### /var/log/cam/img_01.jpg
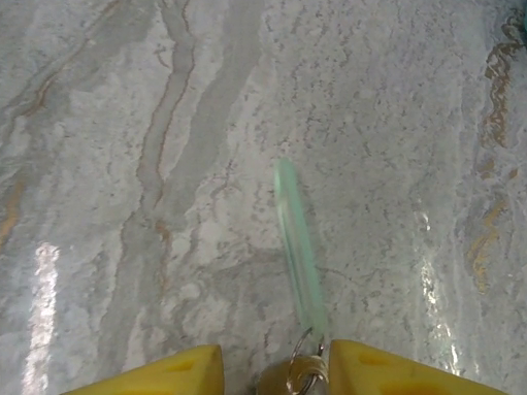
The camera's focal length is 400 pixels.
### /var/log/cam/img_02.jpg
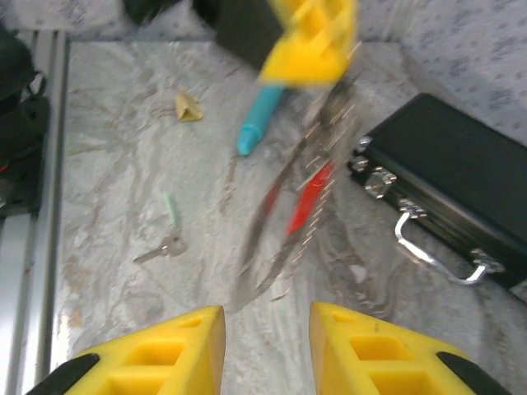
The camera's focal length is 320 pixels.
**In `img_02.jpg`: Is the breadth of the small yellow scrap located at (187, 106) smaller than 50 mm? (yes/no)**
yes

